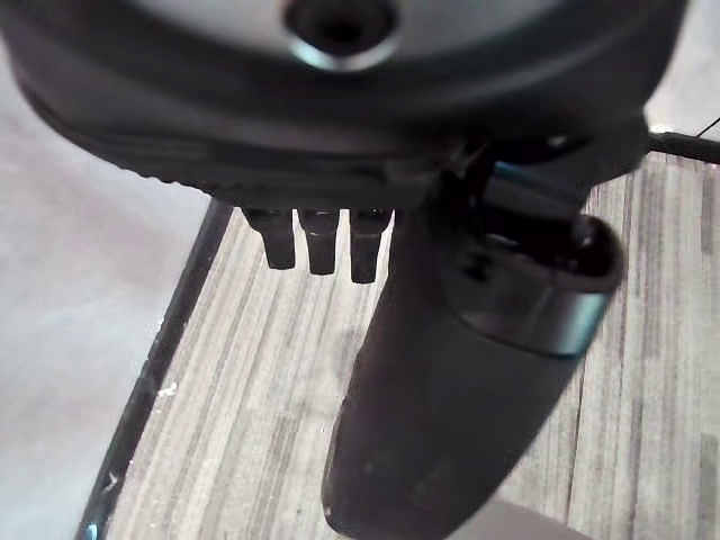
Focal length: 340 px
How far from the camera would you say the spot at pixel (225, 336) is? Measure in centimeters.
61.3

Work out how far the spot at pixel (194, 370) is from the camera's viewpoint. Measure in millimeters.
598

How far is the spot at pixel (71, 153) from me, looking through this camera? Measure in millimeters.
348

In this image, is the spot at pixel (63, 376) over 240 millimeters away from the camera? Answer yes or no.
yes

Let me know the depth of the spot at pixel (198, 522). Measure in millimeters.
535

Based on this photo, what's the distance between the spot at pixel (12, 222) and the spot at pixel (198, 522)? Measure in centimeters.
49.6

